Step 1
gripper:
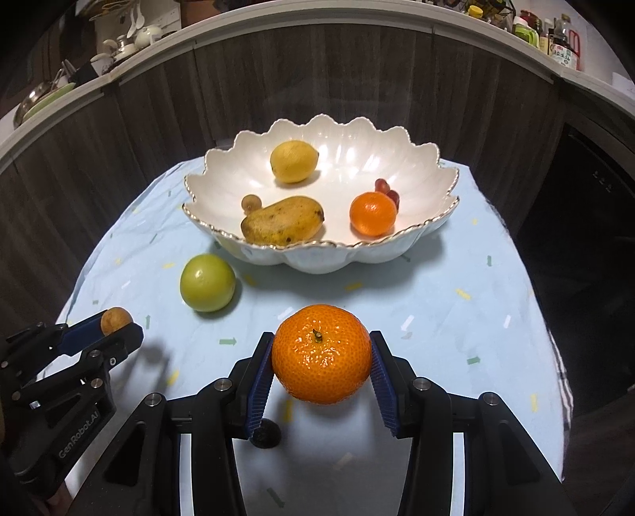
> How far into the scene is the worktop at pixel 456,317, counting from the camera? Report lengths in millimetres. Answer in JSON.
{"estimate_mm": 178}
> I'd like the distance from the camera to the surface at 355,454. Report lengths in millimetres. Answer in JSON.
{"estimate_mm": 122}
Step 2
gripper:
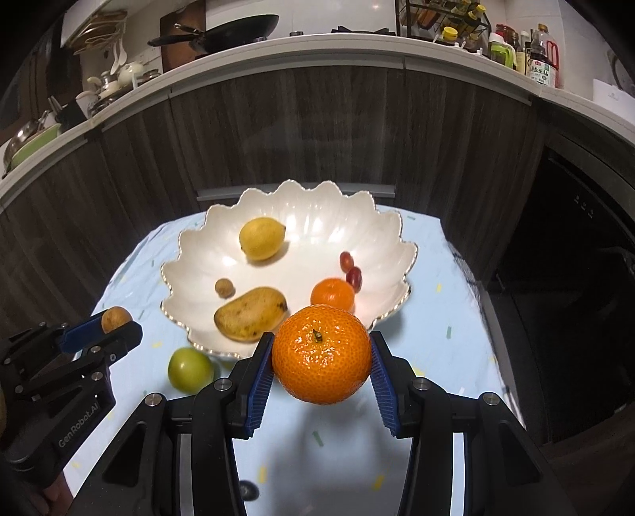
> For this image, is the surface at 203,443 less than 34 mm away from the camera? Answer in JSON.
{"estimate": false}
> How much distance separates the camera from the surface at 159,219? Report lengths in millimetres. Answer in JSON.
{"estimate_mm": 734}
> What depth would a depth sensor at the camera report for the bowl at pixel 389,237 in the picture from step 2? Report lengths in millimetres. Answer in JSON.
{"estimate_mm": 282}
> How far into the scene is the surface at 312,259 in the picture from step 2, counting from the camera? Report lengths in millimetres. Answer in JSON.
{"estimate_mm": 325}
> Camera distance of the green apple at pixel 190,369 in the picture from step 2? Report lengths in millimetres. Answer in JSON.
{"estimate_mm": 186}
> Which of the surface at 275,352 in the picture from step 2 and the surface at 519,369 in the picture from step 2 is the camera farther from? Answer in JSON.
{"estimate": "surface at 519,369 in the picture from step 2"}
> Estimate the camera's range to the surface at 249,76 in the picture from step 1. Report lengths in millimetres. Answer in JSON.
{"estimate_mm": 445}
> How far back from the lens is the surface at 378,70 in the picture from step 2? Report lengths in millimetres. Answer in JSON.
{"estimate_mm": 382}
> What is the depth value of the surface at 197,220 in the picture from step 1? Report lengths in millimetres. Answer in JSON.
{"estimate_mm": 176}
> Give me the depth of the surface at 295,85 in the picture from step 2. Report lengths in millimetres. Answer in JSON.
{"estimate_mm": 428}
